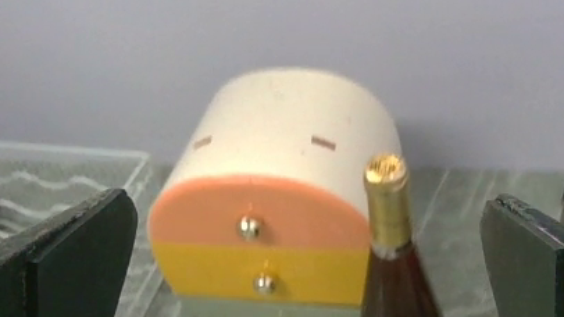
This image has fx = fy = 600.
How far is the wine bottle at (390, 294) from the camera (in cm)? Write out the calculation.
True span ≈ 5.3 cm
Edge pixels: (362, 301), (430, 285)
Apparent span = √((430 − 362)² + (301 − 285)²) = 70 px
Distance = focal length × true span / apparent span = 600 × 5.3 / 70 = 45.4 cm
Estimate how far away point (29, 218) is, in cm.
84.9
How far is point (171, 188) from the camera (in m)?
0.521
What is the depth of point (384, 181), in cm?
37.1
